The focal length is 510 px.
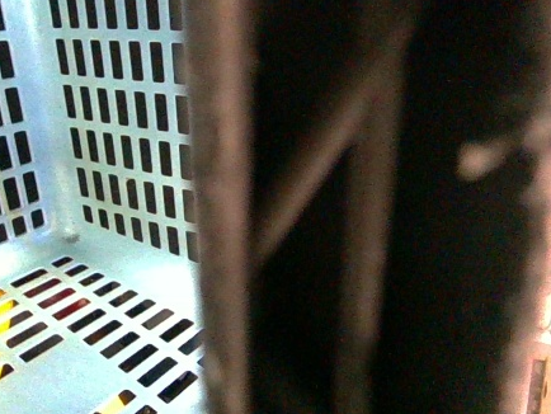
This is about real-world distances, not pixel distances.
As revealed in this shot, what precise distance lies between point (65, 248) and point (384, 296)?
32.2 cm

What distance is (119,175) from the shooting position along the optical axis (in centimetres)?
31.3

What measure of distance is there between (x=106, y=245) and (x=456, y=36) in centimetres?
31.4

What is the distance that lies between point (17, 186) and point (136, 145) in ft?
0.308

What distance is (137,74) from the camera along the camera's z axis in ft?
0.900

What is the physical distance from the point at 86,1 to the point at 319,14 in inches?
10.02

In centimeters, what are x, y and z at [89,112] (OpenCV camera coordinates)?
(-11.4, -5.8, 30.7)

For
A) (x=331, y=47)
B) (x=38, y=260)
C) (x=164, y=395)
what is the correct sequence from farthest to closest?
(x=38, y=260), (x=164, y=395), (x=331, y=47)

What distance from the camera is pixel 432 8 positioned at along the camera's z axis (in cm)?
6.3

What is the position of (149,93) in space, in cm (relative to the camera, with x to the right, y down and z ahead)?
(-6.8, -6.1, 27.2)

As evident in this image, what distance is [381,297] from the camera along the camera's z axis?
71mm

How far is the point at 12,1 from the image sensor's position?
0.953ft

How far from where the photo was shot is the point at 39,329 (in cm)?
27.8

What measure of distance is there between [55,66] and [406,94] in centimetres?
29.6

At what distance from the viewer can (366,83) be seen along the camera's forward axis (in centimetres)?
6.5

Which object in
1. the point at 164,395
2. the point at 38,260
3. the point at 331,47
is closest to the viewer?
the point at 331,47

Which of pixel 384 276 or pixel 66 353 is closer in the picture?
pixel 384 276

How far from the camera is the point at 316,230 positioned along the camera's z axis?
0.071 m

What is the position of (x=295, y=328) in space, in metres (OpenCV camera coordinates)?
(0.003, 0.018, 0.075)

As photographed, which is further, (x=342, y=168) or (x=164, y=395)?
(x=164, y=395)

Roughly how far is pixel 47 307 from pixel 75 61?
14.8cm

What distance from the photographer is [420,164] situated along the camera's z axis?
0.067 meters

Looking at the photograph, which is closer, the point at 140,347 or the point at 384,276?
the point at 384,276
